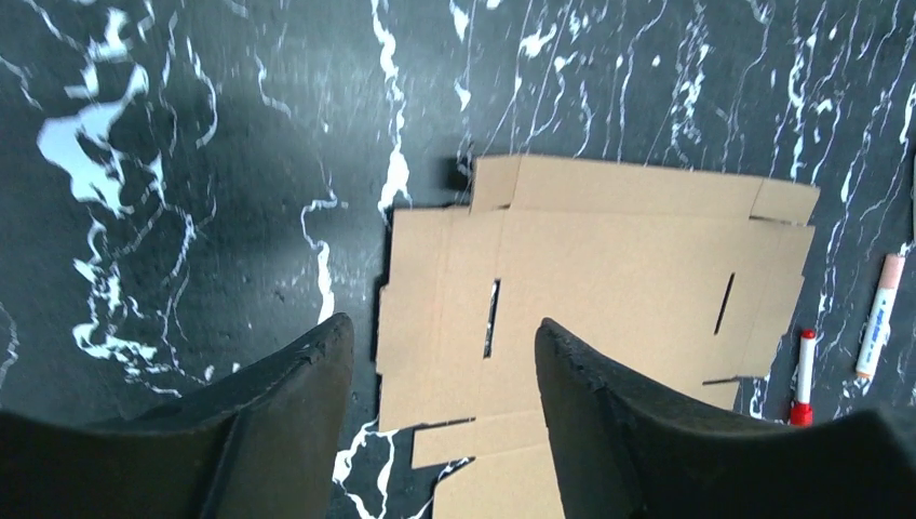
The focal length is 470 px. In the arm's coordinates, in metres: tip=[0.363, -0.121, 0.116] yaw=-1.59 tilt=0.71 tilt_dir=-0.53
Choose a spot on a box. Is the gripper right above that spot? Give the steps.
Box: at (637, 249)
Spot straight below the gripper: (370, 251)
Offset right in the picture ≈ 0.172 m
Offset up in the picture ≈ -0.014 m
Picture right, in the arm's axes = (cos(yaw), sin(yaw)) = (cos(-1.59), sin(-1.59)) = (-0.019, -1.000)
Picture up, in the arm's axes = (-sin(yaw), cos(yaw)) = (1.000, -0.019)
Move = offset right · picture right + offset up · picture up = 0.172 · (-0.019, -1.000) + (-0.014) · (1.000, -0.019) = (-0.017, -0.172) m
New position = tip + move = (0.363, -0.121) + (-0.017, -0.172) = (0.346, -0.293) m
Distance to move = √((-0.017)² + (-0.172)²) = 0.173 m
Lined up (within 0.02 m)? 0.173 ≥ 0.02, so no
